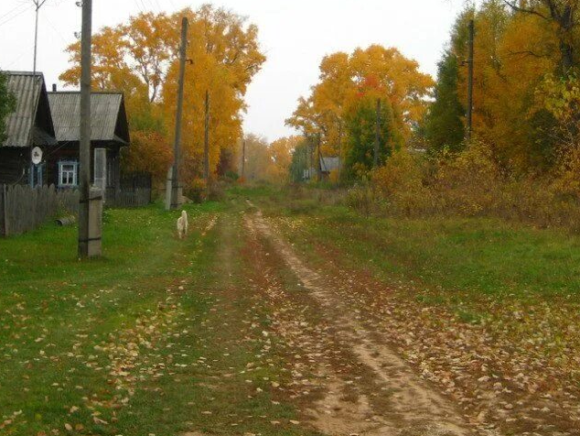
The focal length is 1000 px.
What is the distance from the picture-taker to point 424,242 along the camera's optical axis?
1104 inches

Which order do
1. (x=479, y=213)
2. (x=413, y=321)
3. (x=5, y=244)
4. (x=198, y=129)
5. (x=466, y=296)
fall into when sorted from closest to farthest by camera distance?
1. (x=413, y=321)
2. (x=466, y=296)
3. (x=5, y=244)
4. (x=479, y=213)
5. (x=198, y=129)

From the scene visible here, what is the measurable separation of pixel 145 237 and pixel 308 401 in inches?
878

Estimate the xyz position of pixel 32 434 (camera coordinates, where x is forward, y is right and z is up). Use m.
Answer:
(8.04, -2.04, -1.71)

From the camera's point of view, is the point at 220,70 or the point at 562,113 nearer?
the point at 562,113

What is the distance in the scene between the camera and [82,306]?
50.8 feet

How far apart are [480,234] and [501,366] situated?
646 inches

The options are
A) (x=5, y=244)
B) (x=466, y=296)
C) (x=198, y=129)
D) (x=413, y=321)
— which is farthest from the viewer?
(x=198, y=129)

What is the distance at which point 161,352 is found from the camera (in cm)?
1201

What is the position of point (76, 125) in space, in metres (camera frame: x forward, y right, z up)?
(49.62, -10.68, 4.64)

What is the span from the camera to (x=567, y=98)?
29.6 meters

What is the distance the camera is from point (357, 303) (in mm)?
16967

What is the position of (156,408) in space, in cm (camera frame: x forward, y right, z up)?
(915, -120, -171)

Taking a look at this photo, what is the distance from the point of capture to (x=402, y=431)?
28.1 ft

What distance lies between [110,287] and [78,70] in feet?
202

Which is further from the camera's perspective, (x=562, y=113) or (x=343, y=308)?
(x=562, y=113)

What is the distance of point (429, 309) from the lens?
1616cm

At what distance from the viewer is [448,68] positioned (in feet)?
181

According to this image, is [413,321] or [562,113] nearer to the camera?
[413,321]

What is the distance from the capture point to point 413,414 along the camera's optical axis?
920cm

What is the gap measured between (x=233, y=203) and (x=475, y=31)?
2405 centimetres

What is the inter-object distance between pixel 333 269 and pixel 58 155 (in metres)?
30.5

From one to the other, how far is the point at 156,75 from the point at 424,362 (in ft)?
220
